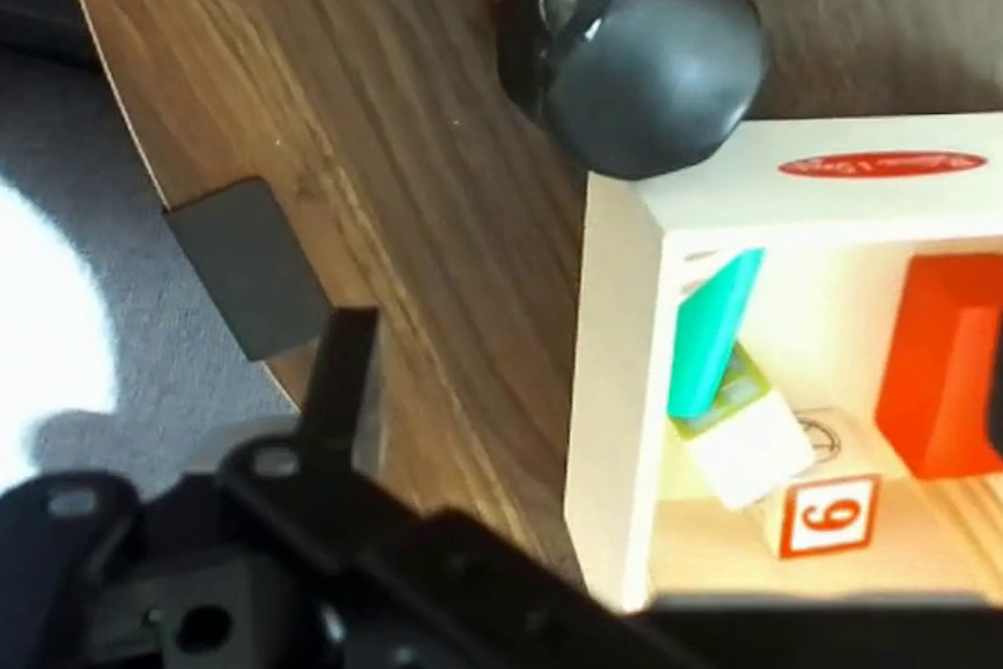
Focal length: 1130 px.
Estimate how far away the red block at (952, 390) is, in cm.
32.1
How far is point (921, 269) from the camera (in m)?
0.325
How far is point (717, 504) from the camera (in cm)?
33.4
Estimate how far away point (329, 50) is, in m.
0.275
